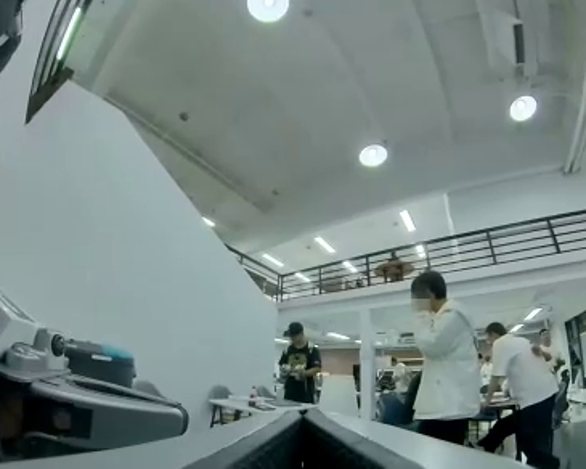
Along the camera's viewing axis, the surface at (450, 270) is 166 inches out.
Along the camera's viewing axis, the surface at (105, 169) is 85 inches out.
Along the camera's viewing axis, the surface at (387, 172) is 223 inches out.
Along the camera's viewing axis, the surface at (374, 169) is 231 inches out.
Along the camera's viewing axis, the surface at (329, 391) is 27 inches out.
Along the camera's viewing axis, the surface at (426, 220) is 270 inches out.
